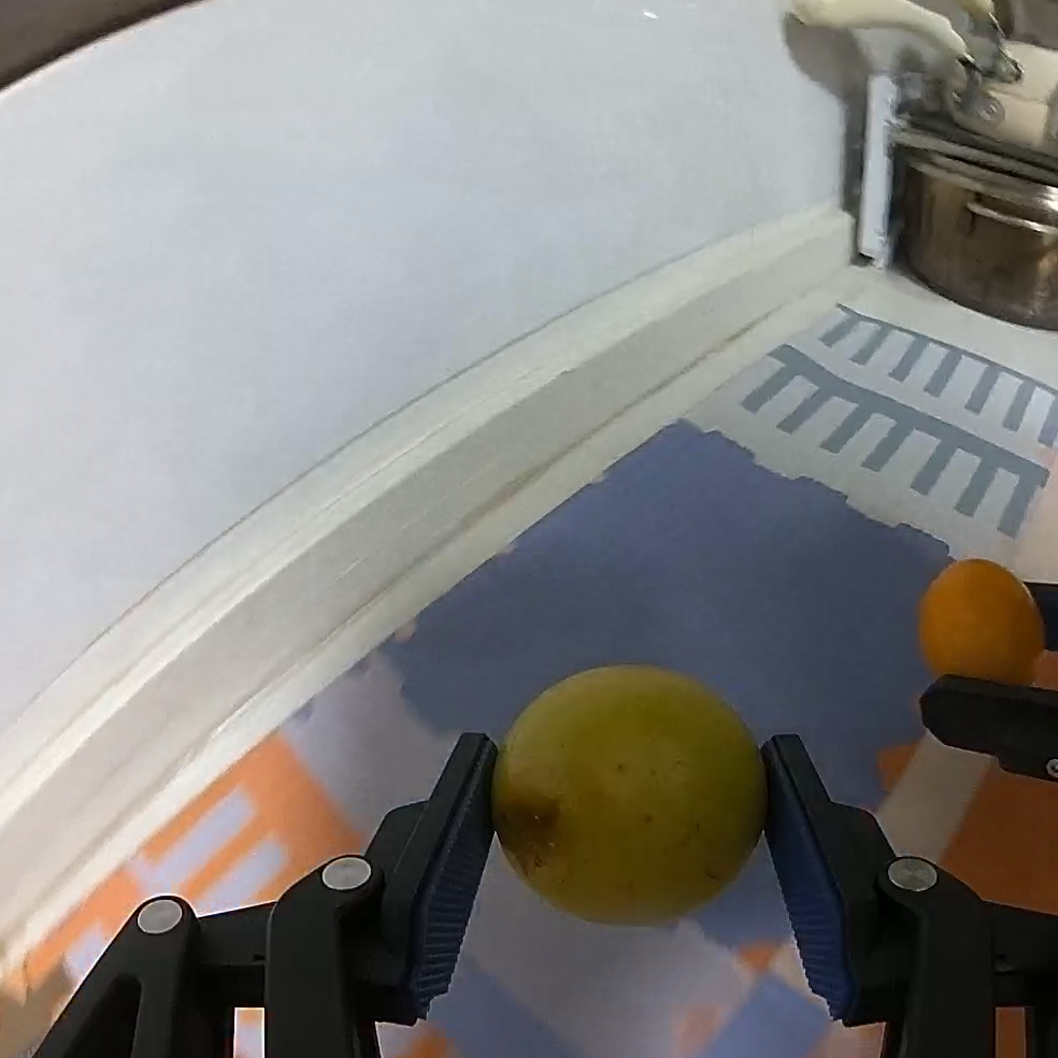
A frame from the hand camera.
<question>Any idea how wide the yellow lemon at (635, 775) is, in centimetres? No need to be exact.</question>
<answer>I'd say 5 cm.</answer>
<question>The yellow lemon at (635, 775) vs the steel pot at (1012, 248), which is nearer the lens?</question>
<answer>Going with the yellow lemon.</answer>
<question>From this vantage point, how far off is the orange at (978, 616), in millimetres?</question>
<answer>The camera is 143 mm from the orange at (978, 616).</answer>
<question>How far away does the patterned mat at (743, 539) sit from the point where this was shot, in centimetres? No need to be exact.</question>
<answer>Roughly 28 cm from the viewpoint.</answer>
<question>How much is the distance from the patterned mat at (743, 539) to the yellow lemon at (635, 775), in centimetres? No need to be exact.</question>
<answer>Roughly 19 cm.</answer>
